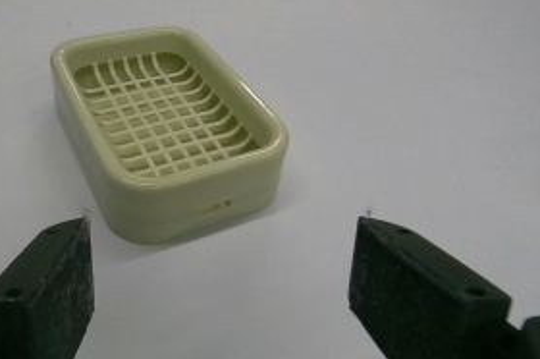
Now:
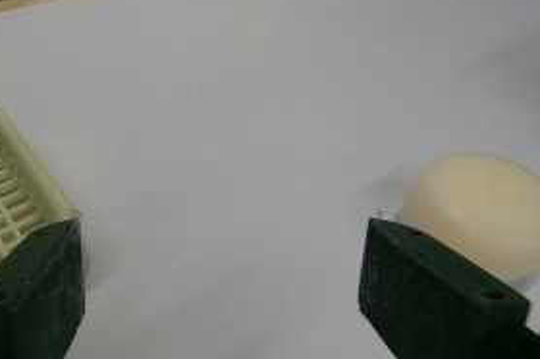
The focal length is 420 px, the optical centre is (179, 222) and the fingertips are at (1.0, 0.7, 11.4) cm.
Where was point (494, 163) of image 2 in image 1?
out of view
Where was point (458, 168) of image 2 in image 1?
out of view
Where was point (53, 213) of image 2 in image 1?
[259, 130]
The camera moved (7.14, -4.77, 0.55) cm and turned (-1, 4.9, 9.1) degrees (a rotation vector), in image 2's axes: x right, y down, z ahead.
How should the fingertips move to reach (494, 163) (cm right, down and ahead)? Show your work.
Match in image 1: out of view, so can't triangulate
Depth by eye ≈ 20.6 cm
Right of the camera ≈ 15.6 cm
Down from the camera ≈ -2.9 cm
Offset = (right, down, depth) - fingertips = (15.6, -2.9, 20.6) - (1.0, 0.7, 11.4) = (14.6, -3.6, 9.2) cm
Would the fingertips close on that exact spot? no
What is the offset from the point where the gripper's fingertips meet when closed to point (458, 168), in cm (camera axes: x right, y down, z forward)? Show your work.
Match in image 1: out of view, so can't triangulate
Depth by eye ≈ 20.5 cm
Right of the camera = (x - centre x) * depth / focal length = (458 - 179) * 20.5 / 420 = 13.6 cm
Down from the camera = (y - centre y) * depth / focal length = (168 - 222) * 20.5 / 420 = -2.6 cm
Offset = (right, down, depth) - fingertips = (13.6, -2.6, 20.5) - (1.0, 0.7, 11.4) = (12.6, -3.3, 9.1) cm
Would the fingertips close on that exact spot? no
